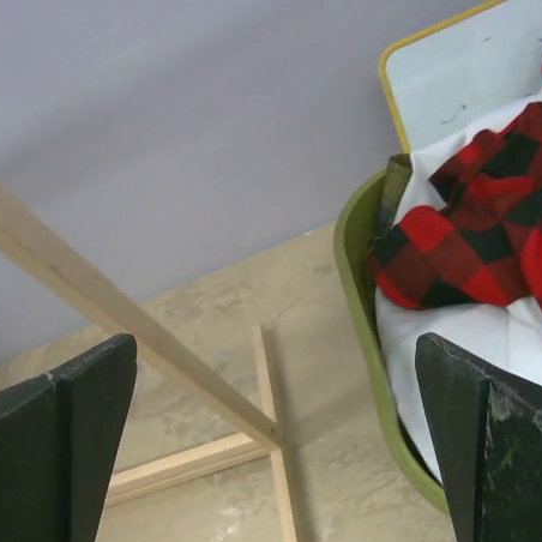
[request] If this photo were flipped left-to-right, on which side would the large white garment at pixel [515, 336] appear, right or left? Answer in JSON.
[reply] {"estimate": "left"}
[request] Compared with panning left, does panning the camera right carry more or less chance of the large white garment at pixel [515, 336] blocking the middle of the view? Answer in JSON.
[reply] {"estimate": "more"}
